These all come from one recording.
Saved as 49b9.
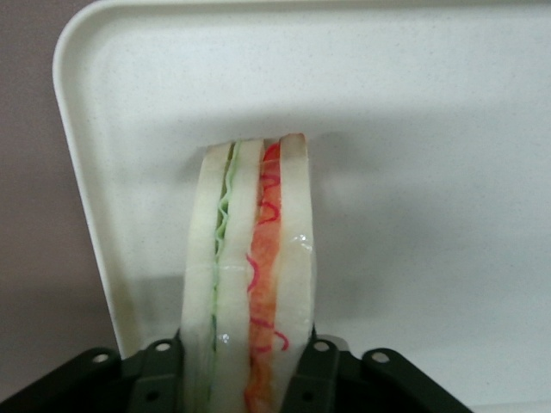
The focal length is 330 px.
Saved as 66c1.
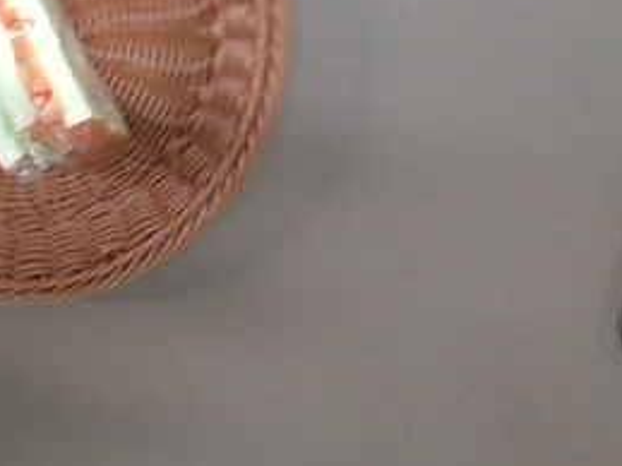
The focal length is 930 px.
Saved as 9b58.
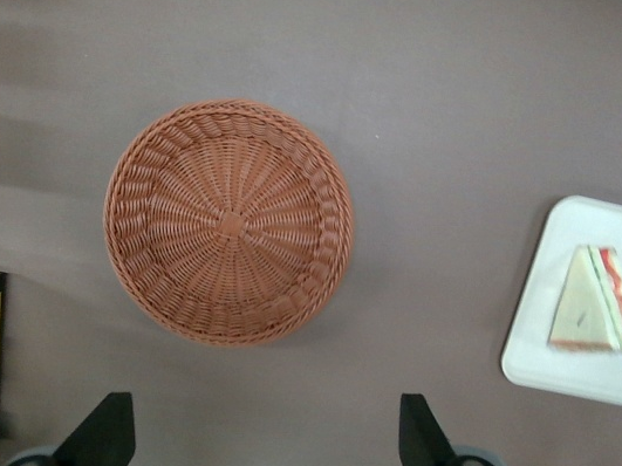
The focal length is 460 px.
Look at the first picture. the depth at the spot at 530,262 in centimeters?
19.6 cm.
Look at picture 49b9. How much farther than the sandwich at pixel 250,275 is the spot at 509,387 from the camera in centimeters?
11.2 cm.
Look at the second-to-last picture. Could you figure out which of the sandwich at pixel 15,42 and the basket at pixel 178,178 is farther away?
The basket.
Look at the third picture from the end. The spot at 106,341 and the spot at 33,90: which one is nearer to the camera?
The spot at 33,90.
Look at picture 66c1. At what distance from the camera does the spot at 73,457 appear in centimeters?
60.4 cm.
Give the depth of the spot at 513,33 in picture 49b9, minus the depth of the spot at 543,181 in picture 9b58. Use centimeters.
-43.8 cm.
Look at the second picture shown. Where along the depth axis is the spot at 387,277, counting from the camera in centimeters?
59.4 cm.
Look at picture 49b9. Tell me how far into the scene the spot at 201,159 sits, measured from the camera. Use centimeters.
16.4 cm.
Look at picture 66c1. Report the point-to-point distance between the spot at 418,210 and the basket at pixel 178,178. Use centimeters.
15.1 cm.
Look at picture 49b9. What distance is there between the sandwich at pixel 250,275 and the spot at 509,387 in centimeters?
22.4 cm.
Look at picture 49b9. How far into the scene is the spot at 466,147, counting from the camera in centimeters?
17.1 cm.
